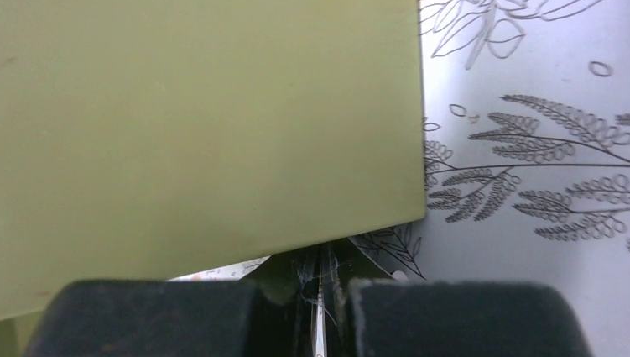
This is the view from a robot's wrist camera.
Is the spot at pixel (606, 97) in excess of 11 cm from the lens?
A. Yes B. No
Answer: B
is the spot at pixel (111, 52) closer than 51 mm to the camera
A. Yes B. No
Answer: B
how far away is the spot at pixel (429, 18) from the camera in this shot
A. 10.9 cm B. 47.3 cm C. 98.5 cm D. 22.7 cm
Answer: A
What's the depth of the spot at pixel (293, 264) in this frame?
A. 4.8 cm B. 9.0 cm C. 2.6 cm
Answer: B
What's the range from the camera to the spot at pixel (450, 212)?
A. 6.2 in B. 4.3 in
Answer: B
